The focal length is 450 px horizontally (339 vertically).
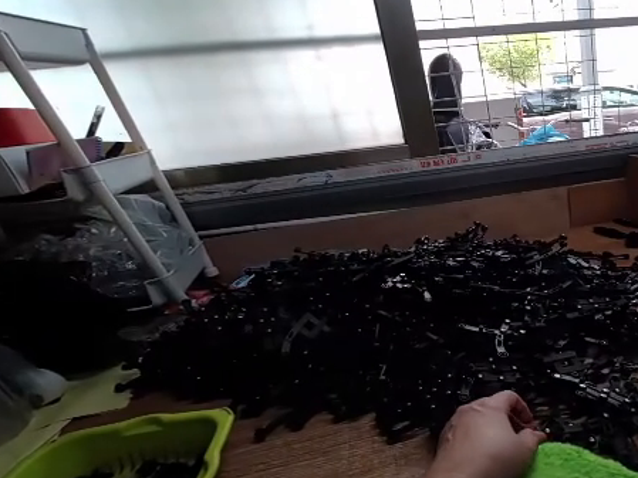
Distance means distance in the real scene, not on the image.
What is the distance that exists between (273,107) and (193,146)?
185 mm

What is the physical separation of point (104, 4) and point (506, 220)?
2.835ft

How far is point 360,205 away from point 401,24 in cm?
44.2

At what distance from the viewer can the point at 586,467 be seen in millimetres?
308

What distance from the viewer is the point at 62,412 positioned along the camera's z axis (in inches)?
26.39

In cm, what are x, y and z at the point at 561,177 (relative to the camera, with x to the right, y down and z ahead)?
(51.4, -17.8, 86.0)

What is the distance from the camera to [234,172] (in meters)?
0.93

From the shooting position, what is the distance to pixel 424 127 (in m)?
0.85

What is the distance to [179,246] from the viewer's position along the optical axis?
871 millimetres

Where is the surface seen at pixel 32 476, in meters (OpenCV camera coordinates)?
(-0.231, 0.271, 0.496)

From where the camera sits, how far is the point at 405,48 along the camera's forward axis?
2.611 feet

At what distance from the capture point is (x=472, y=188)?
0.87 metres

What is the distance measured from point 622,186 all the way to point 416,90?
1.741 ft

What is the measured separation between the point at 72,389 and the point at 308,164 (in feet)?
1.83

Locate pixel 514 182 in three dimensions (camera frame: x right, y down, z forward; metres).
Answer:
(0.402, -0.159, 0.867)

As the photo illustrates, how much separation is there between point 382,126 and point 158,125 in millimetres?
419

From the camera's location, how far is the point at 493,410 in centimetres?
34.4

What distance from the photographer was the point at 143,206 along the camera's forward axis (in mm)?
797
